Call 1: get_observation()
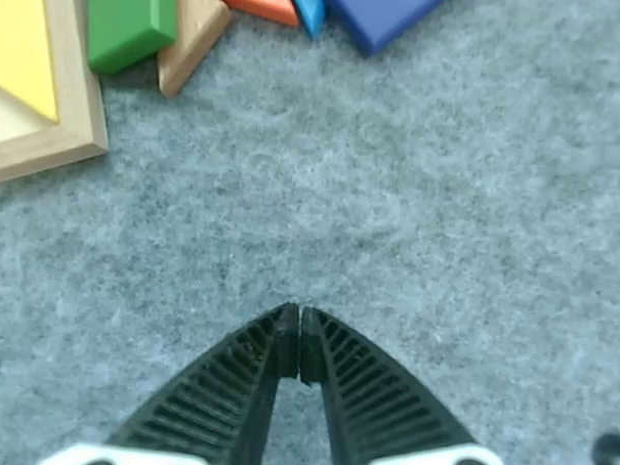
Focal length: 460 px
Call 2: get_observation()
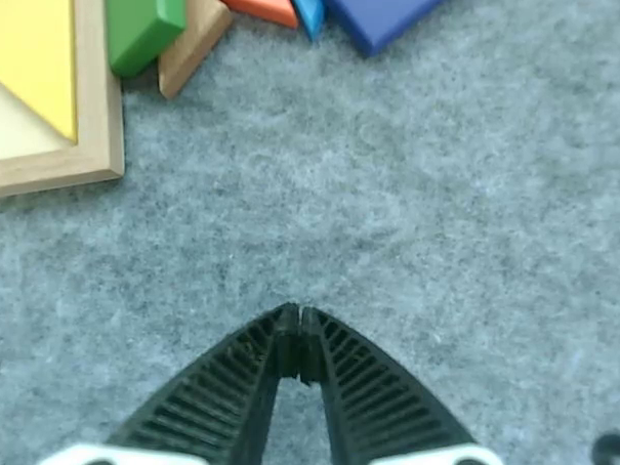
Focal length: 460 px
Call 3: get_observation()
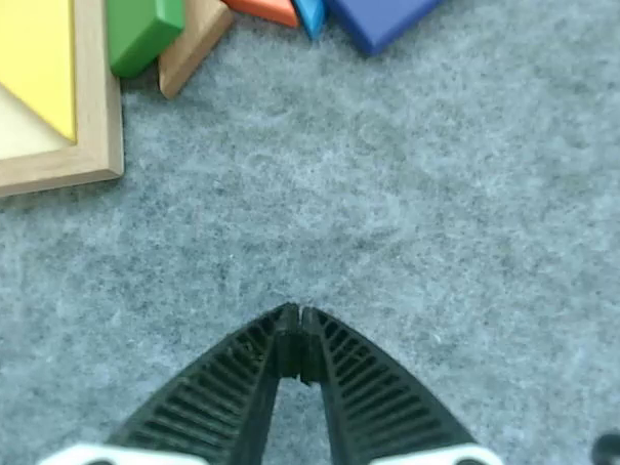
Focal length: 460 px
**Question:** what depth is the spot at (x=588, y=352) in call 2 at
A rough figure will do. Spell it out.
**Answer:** One hundred twenty-seven millimetres.

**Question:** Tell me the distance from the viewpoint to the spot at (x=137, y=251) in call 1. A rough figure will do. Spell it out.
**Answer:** One hundred fifty-one millimetres.

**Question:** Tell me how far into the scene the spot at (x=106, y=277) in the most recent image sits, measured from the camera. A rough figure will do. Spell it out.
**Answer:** One hundred fifty-one millimetres.

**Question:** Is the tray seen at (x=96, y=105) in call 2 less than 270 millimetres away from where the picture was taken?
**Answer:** Yes.

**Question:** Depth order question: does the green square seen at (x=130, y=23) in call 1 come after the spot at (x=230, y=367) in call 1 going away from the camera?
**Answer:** Yes.

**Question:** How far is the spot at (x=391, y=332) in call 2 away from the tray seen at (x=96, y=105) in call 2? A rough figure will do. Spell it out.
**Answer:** One hundred seventeen millimetres.

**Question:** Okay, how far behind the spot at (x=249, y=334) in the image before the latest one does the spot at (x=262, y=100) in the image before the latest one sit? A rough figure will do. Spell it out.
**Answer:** Thirty-nine millimetres.

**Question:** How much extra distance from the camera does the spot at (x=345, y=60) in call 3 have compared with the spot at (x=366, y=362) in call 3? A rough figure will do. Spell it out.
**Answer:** Forty-nine millimetres.

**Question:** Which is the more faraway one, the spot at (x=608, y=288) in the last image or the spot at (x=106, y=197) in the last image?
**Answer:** The spot at (x=106, y=197) in the last image.

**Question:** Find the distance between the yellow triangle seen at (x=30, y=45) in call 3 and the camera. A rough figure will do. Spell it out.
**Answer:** One hundred fifty-five millimetres.

